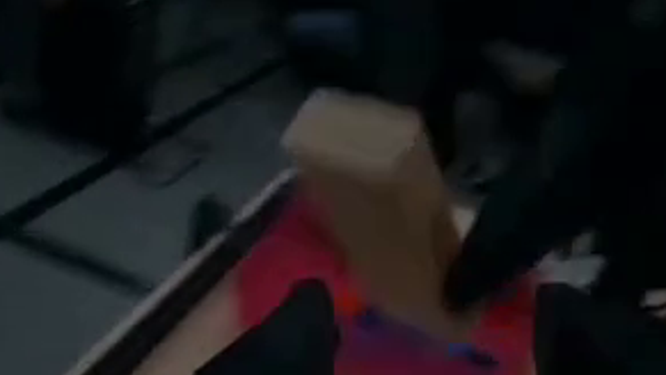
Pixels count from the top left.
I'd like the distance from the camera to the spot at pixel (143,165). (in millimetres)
The depth is 2557 mm.
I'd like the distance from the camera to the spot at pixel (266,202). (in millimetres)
The depth is 812 mm.
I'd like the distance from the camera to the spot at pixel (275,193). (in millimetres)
The depth is 831 mm.
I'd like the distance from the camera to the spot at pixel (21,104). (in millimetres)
The depth is 2581 mm.
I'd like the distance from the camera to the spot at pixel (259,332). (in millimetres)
The depth is 88 mm.
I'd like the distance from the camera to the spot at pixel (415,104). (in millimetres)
The depth is 199 mm.
